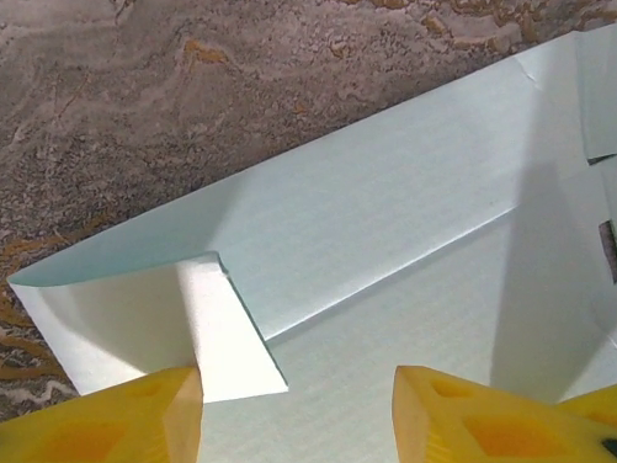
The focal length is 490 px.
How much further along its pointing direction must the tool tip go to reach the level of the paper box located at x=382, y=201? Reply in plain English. 4.0 cm from the fingertips.
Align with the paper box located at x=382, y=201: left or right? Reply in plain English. Right, as far as I can tell.
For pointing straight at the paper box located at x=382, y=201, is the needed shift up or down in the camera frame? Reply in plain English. Up in the wrist-cam view.
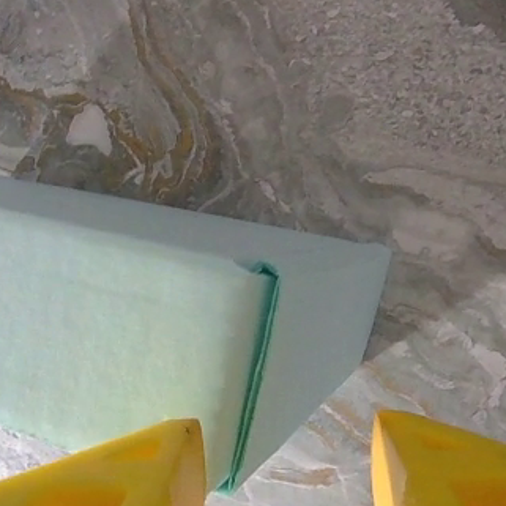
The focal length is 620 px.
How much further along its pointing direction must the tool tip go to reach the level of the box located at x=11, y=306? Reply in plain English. 2.8 cm from the fingertips.
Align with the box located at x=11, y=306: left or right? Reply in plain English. Left, as far as I can tell.
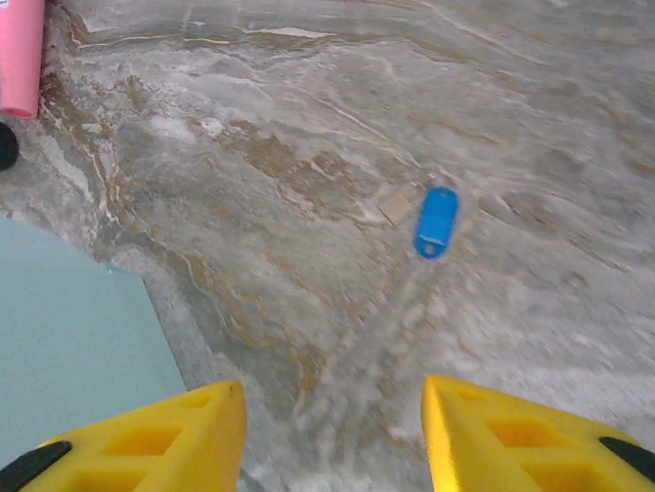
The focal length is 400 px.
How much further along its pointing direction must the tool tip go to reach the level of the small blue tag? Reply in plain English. 17.6 cm from the fingertips.
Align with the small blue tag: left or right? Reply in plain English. Right, as far as I can tell.
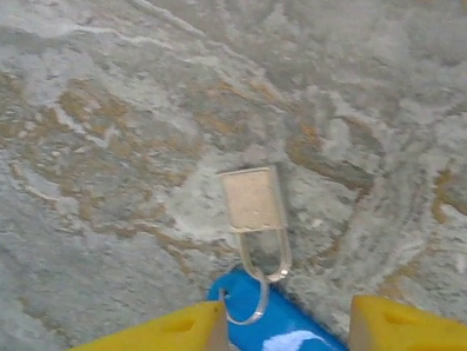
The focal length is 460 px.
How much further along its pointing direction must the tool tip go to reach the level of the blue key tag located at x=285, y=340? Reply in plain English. 2.4 cm from the fingertips.
